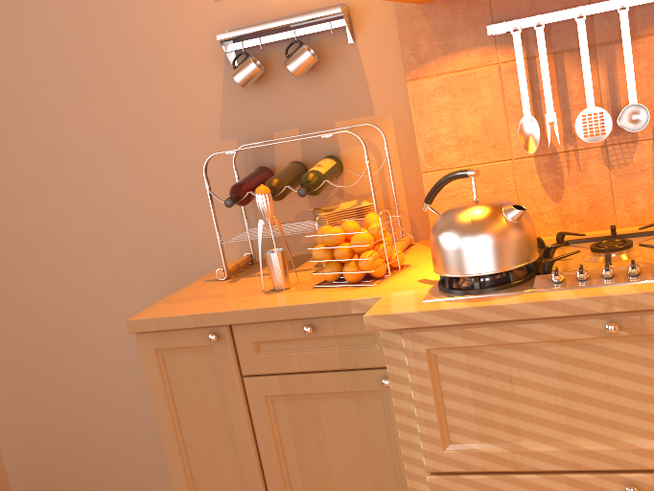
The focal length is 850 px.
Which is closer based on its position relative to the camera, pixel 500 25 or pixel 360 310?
pixel 360 310

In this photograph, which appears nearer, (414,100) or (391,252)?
(391,252)

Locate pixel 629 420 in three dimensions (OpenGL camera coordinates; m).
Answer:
(0.63, -0.36, -1.76)

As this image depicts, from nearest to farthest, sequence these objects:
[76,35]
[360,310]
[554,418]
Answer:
[554,418], [360,310], [76,35]

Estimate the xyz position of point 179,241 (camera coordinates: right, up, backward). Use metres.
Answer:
(-0.50, 0.01, -2.89)

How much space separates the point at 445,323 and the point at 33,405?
208cm

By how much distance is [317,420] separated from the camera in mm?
2187

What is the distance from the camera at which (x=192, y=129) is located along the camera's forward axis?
2779 mm

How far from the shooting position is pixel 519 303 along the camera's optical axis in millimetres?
1751

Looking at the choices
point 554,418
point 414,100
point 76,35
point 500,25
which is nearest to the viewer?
point 554,418

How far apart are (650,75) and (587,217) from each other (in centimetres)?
39

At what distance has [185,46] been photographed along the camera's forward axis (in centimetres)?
272

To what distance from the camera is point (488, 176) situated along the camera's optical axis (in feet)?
7.66

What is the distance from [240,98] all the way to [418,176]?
2.03ft

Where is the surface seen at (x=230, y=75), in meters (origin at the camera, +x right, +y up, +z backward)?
(-0.30, 0.53, -2.69)

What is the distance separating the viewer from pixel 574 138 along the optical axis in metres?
2.24

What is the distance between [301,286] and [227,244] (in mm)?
618

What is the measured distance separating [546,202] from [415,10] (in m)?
0.62

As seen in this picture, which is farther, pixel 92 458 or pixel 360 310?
pixel 92 458

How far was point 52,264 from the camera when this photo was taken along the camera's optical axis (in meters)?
3.10

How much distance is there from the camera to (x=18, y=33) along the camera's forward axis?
9.57ft

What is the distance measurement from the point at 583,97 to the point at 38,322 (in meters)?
2.11

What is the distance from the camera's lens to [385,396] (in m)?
2.10
